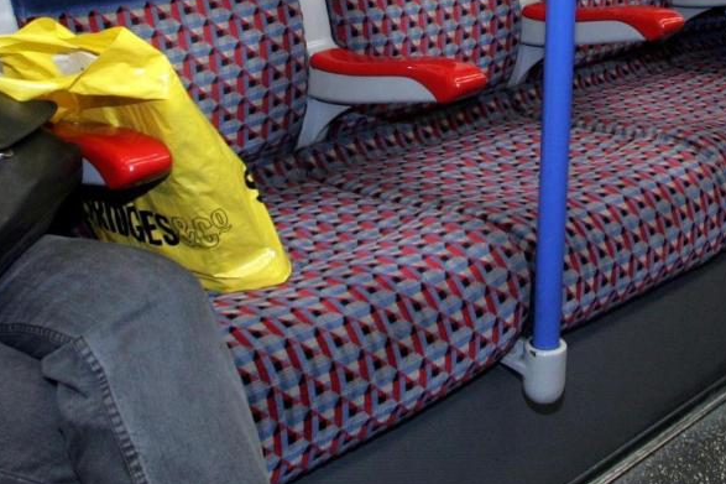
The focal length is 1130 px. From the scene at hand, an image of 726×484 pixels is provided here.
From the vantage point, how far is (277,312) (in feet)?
5.83

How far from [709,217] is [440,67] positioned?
0.71 metres

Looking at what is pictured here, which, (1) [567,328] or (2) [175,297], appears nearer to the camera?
(2) [175,297]

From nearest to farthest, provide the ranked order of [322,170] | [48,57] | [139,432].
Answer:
[139,432], [48,57], [322,170]

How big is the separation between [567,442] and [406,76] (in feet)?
2.62

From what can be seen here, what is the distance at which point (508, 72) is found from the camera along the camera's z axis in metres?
2.96

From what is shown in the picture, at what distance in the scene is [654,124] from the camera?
276 centimetres

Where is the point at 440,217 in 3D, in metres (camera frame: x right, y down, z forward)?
(0.15, -0.05, 2.14)

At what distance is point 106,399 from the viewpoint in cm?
137

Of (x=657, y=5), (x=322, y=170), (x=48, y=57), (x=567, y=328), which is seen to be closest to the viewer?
(x=48, y=57)

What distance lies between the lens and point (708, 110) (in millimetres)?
2884

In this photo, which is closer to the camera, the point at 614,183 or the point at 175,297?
the point at 175,297

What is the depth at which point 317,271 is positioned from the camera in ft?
6.35

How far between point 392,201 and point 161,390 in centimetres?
98

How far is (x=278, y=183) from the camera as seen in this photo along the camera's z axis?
247 cm

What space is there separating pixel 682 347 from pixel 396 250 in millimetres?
884

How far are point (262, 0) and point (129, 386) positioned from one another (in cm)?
117

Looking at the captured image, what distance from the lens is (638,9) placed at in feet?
8.58

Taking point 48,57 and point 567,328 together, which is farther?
point 567,328

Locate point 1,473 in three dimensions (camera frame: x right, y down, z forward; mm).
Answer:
(-429, 273, 1379)

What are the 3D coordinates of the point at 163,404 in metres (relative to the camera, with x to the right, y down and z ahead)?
(-0.24, 0.19, 1.39)

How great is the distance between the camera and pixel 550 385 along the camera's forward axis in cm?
202

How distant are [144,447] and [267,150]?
1153mm
